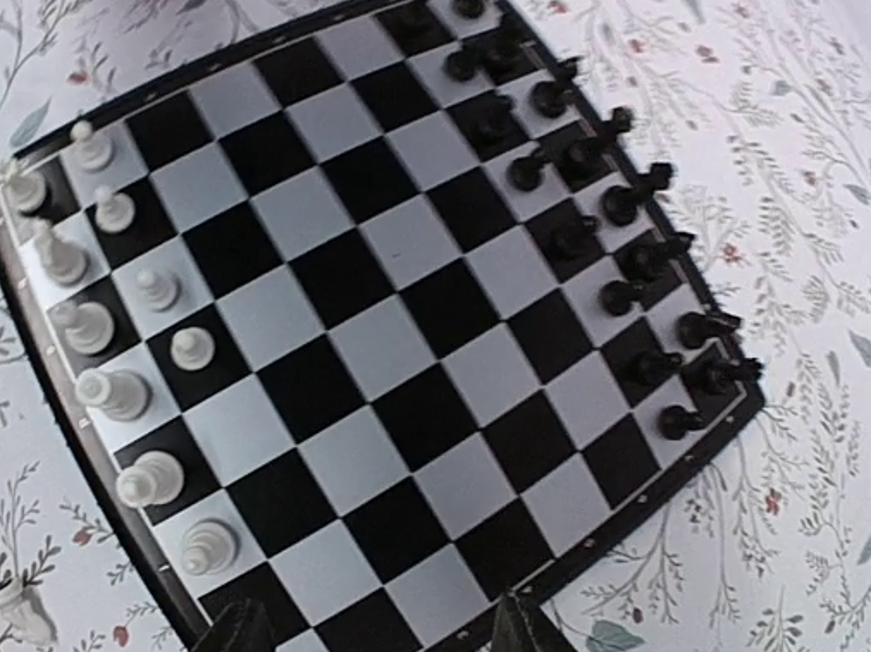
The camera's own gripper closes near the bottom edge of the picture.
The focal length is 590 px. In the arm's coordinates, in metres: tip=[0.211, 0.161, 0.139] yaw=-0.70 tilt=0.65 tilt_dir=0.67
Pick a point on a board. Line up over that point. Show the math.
Board: pixel (420, 434)
Going straight down, the gripper lands at: (329, 531)
Gap right in the image ≈ 0.036 m
Gap up in the image ≈ 0.035 m
Image right, in the arm's axes = (cos(yaw), sin(yaw)) = (cos(-0.70), sin(-0.70)) = (0.765, -0.644)
Image up, in the arm's axes = (-sin(yaw), cos(yaw)) = (0.644, 0.765)
Move = gap right × image right + gap up × image up = 0.036 × (0.765, -0.644) + 0.035 × (0.644, 0.765) = (0.050, 0.004) m
Target = tip + move = (0.211, 0.161) + (0.050, 0.004) = (0.261, 0.165) m
Distance to move = √(0.050² + 0.004²) = 0.050 m
Already lined up (within 0.02 m)? 0.050 ≥ 0.02, so no
